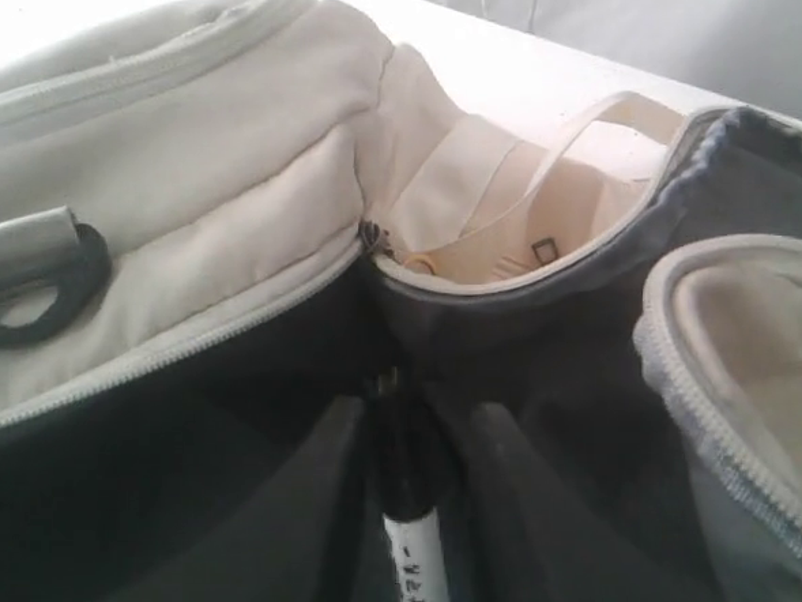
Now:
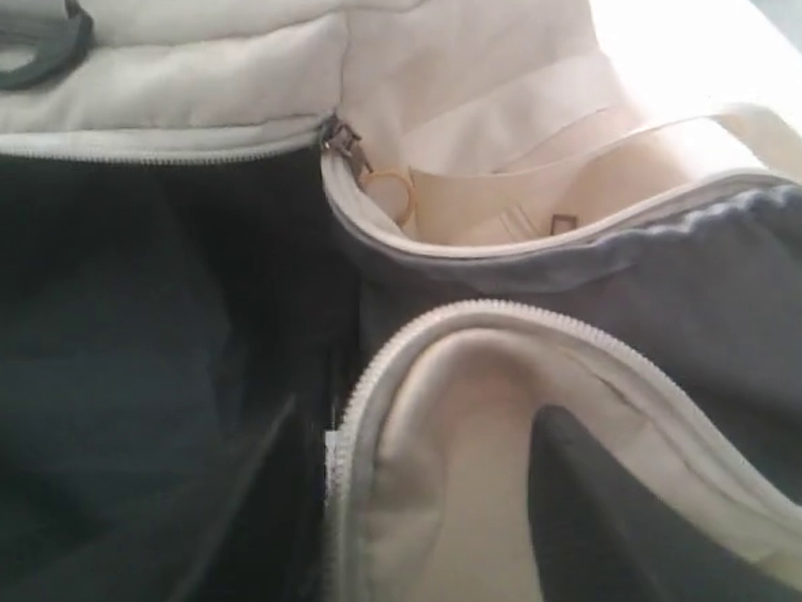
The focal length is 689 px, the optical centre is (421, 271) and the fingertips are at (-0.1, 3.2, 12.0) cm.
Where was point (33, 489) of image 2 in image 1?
out of view
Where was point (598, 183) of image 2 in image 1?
[548, 208]
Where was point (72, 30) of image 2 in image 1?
[91, 249]
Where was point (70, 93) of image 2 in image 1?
[120, 308]
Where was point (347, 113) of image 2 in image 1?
[369, 215]
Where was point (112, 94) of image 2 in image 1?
[169, 287]
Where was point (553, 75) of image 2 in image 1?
[454, 143]
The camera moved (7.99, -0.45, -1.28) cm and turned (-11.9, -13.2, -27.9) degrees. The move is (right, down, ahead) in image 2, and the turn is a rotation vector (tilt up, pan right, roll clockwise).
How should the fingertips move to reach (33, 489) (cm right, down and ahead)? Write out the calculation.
In image 1: out of view, so can't triangulate
Depth by eye ≈ 24.7 cm
Right of the camera ≈ -13.7 cm
Down from the camera ≈ 7.7 cm
Offset = (right, down, depth) − fingertips = (-13.7, 7.7, 24.7) − (-0.1, 3.2, 12.0) = (-13.6, 4.5, 12.7) cm
If I closed now, would that point be between the fingertips? no
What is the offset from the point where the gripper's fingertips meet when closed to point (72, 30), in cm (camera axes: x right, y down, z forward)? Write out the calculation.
In image 1: (91, 249)
Lens distortion: small
Corrected for the turn = (91, 249) rotated by (11.9, 13.2, 27.9) degrees = (333, 2)
Disparity in x = 333 − 72 = 261 px
Pixels from centre = 333 − 421 = -88 px
Depth = (focal length × move right − pixels from centre × move ahead) / disparity = (689 × 7.99 − (-88) × (-1.28)) / 261 = (5505.11 − 112.64) / 261 = 5392.47 / 261 = 20.7 cm
Right of the camera ≈ -10.3 cm
Down from the camera ≈ -7.1 cm
Offset = (right, down, depth) − fingertips = (-10.3, -7.1, 20.7) − (-0.1, 3.2, 12.0) = (-10.2, -10.3, 8.7) cm
If I closed now, would that point be between the fingertips? no
